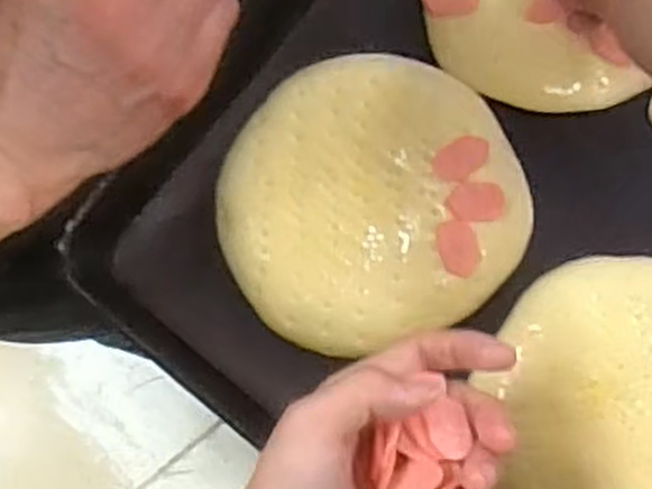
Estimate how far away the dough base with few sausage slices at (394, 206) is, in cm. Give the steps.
Edges: (216, 206), (534, 206)
Real span: about 16.2 cm
Span in the image = 534 - 216 = 318 px
Focal length: about 900 px
Depth = focal length * real span / span in the image = 900 * 16.2 / 318 = 45.8 cm
